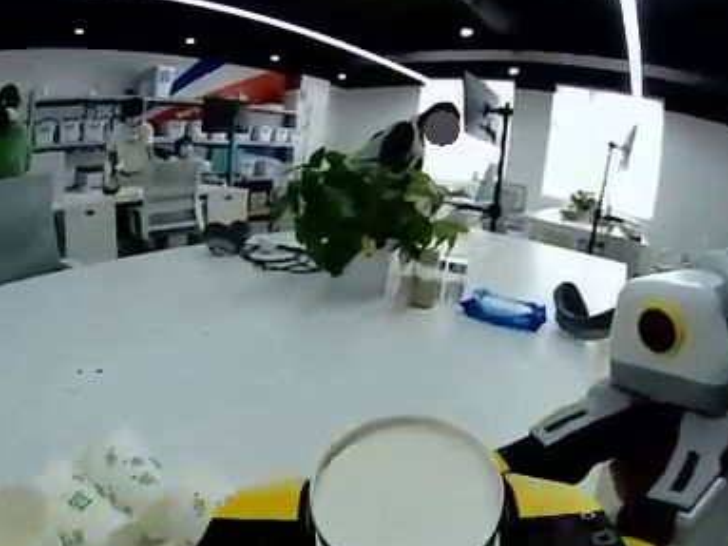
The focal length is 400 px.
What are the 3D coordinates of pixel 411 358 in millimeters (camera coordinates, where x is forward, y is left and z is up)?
(609, -73, -132)

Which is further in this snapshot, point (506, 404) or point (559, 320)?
point (559, 320)

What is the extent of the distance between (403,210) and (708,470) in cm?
72.8

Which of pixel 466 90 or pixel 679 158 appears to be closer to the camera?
pixel 466 90

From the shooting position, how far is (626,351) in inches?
6.72

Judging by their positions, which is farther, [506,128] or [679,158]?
[679,158]

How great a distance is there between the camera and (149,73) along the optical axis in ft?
14.062

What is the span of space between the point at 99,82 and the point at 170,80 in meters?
1.016

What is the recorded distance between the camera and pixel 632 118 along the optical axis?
426.9 centimetres

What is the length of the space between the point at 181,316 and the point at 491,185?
193.9cm

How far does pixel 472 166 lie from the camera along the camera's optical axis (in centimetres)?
511.5

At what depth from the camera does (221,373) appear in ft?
1.692

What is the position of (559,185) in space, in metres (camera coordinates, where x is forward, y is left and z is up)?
(4.968, -2.654, 1.232)

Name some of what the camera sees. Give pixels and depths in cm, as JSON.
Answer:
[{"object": "held cup", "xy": [407, 522], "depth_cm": 8.5}, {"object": "potted plant", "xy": [364, 214], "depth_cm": 77.5}, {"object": "tabletop", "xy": [164, 351], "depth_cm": 55.6}]

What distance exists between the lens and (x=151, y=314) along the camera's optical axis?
2.213 ft

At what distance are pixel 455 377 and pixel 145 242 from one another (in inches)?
109.08

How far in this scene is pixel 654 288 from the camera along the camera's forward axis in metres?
0.153

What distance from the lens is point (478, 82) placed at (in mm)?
1978
